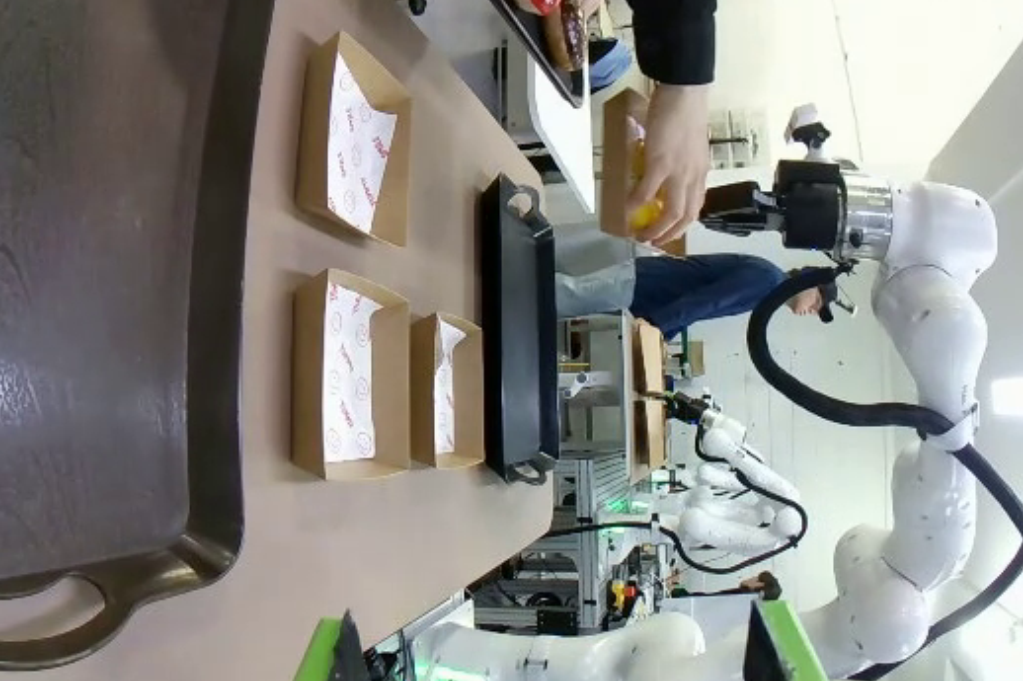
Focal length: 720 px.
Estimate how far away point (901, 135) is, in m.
4.306
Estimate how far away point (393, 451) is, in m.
0.588
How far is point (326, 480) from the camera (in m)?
0.479
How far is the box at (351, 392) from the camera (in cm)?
55.7
